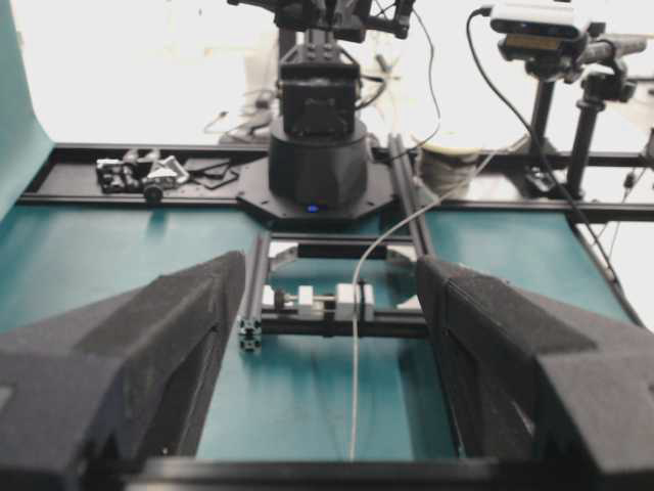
point (x=175, y=305) z distance from camera: 0.125 m
point (x=532, y=164) z distance from camera: 0.946 m
point (x=535, y=41) z distance from camera: 0.652 m
point (x=274, y=397) z distance from camera: 0.529 m
point (x=312, y=93) z distance from camera: 0.756 m
point (x=315, y=54) z distance from camera: 0.763 m
point (x=327, y=128) distance from lens: 0.773 m
